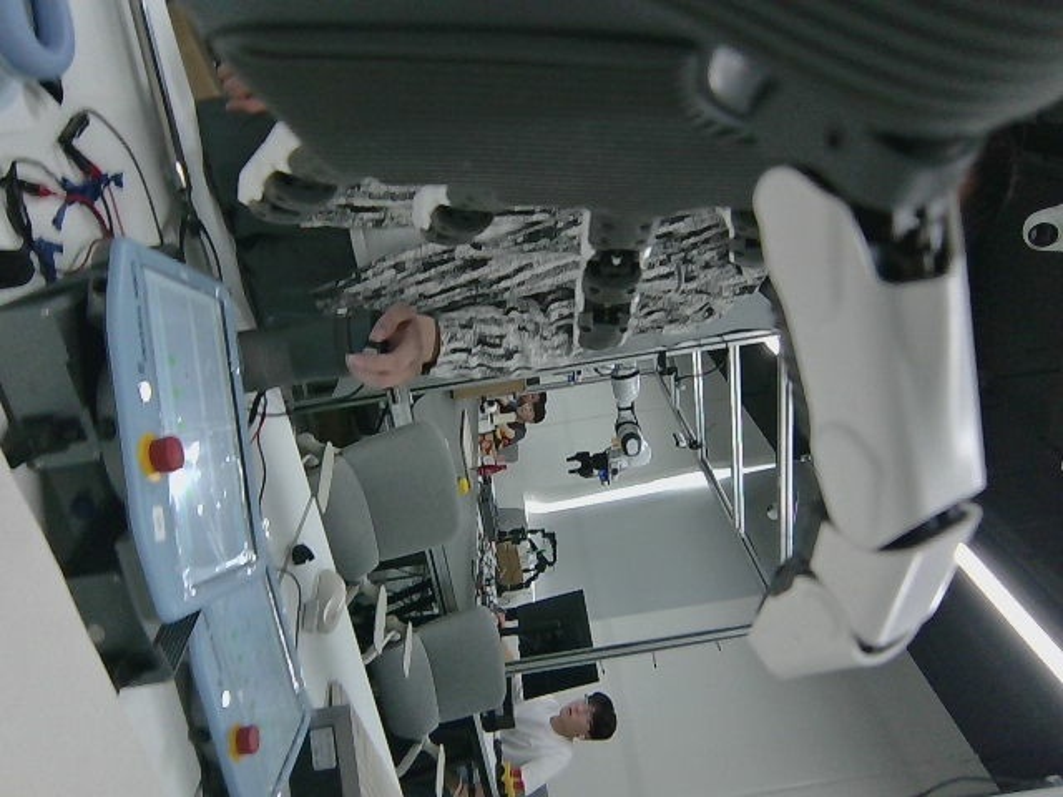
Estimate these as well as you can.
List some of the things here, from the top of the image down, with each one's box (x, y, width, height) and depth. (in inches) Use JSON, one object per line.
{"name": "blue foam ring", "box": [0, 0, 75, 80], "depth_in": 21.5}
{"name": "gray office chair", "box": [322, 423, 140, 160], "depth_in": 82.2}

